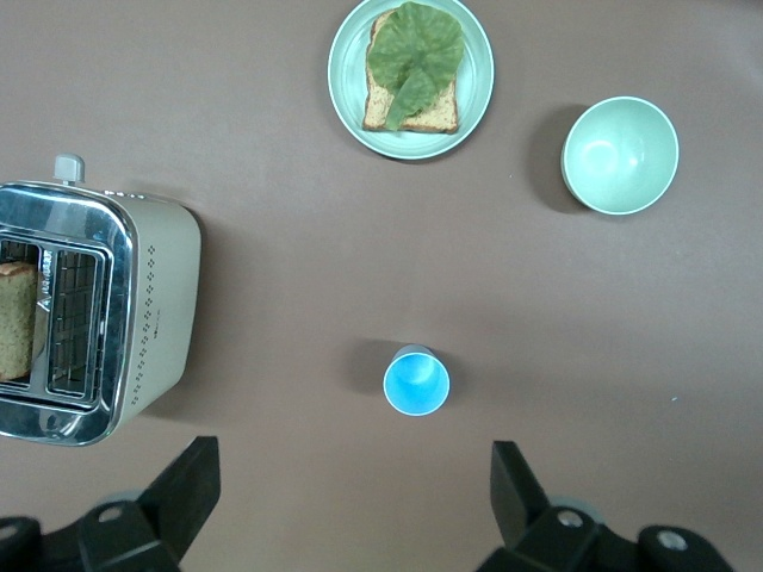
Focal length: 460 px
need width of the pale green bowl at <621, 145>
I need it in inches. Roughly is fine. 5 inches
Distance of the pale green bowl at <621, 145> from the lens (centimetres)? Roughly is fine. 57 centimetres
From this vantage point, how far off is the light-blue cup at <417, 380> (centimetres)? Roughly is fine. 61 centimetres
